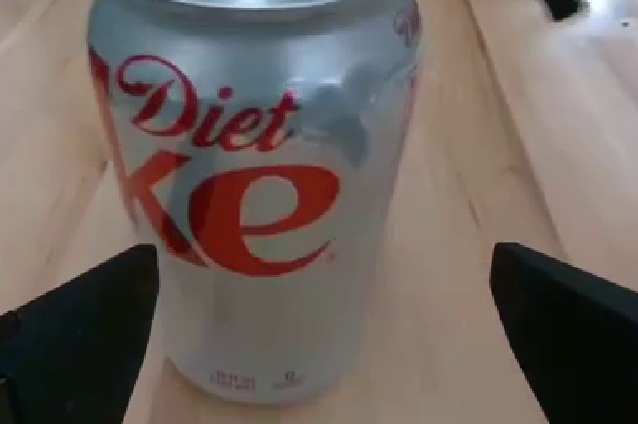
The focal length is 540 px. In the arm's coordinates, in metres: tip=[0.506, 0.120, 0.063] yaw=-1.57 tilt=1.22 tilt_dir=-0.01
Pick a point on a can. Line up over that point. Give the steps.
Can: at (251, 133)
Spot straight below the gripper: (333, 261)
Gap right in the picture ≈ -0.016 m
Gap up in the picture ≈ 0.001 m
Picture right, in the arm's axes = (cos(yaw), sin(yaw)) = (cos(-1.57), sin(-1.57)) = (0.001, -1.000)
Picture up, in the arm's axes = (-sin(yaw), cos(yaw)) = (1.000, 0.001)
Move = gap right × picture right + gap up × picture up = -0.016 × (0.001, -1.000) + 0.001 × (1.000, 0.001) = (0.001, 0.016) m
New position = tip + move = (0.506, 0.120) + (0.001, 0.016) = (0.507, 0.136) m
Length of the move = √(0.001² + 0.016²) = 0.016 m
Lined up already (within 0.02 m)? 0.016 < 0.02, so yes
